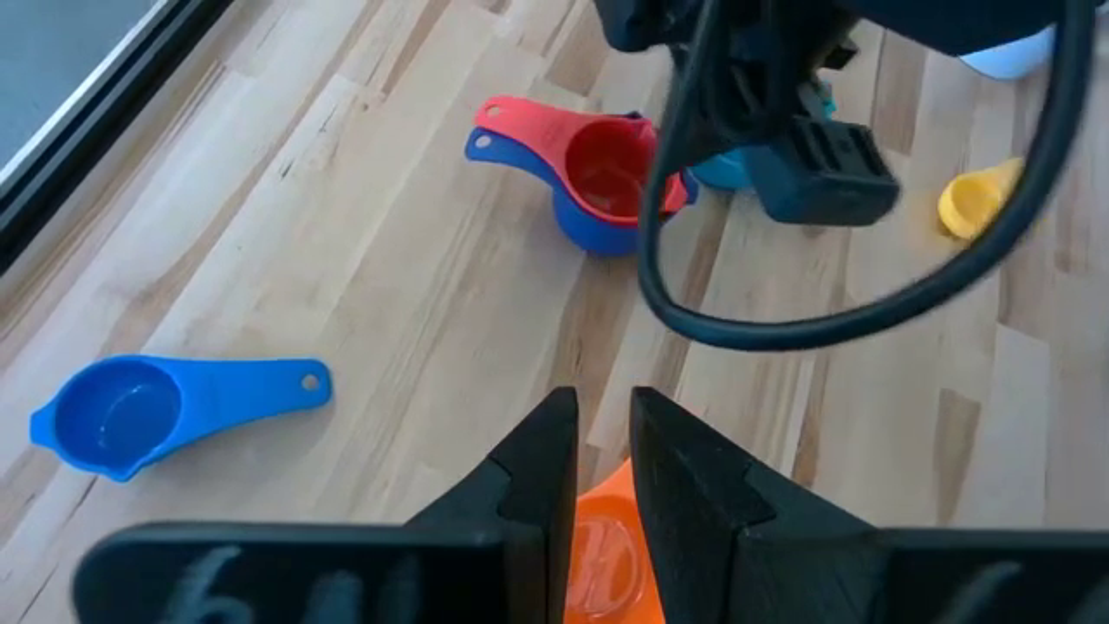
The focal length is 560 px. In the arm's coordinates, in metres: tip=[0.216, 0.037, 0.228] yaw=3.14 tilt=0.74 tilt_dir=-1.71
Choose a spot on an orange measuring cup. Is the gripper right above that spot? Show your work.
Orange measuring cup: at (610, 590)
Spot straight below the gripper: (526, 501)
Offset right in the picture ~ 0.049 m
Offset up in the picture ~ -0.049 m
Picture right, in the arm's axes = (cos(yaw), sin(yaw)) = (cos(3.14), sin(3.14)) = (-1.000, 0.002)
Picture up, in the arm's axes = (-sin(yaw), cos(yaw)) = (-0.002, -1.000)
Move = offset right * picture right + offset up * picture up = 0.049 * (-1.000, 0.002) + (-0.049) * (-0.002, -1.000) = (-0.049, 0.049) m
New position = tip + move = (0.216, 0.037) + (-0.049, 0.049) = (0.167, 0.086) m
Distance to move = sqrt((-0.049)**2 + 0.049**2) = 0.069 m
Lined up (within 0.02 m)? 0.069 >= 0.02, so no
